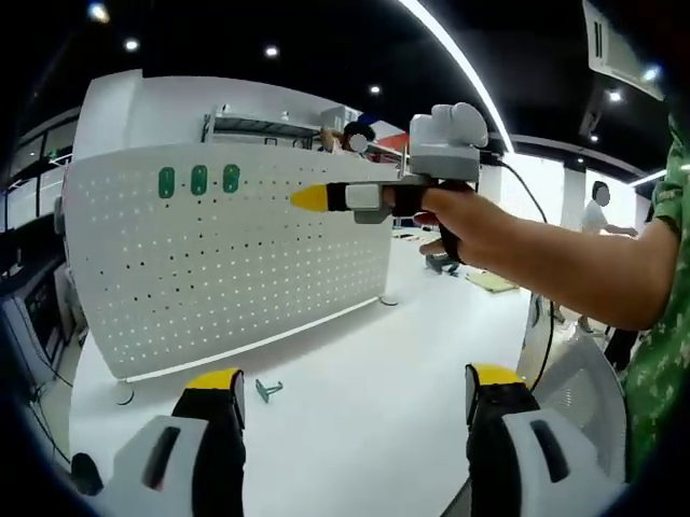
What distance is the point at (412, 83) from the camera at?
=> 263.1 centimeters.
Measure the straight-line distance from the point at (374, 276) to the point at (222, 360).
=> 43.2 centimeters.
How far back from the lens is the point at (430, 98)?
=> 305.5 centimeters.
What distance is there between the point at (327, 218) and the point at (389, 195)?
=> 27.6 centimeters.
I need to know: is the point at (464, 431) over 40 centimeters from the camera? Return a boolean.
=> False
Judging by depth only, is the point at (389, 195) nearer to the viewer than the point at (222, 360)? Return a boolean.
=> True
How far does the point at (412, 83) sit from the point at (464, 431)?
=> 396.5 centimeters.
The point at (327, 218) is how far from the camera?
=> 45.3 centimeters.
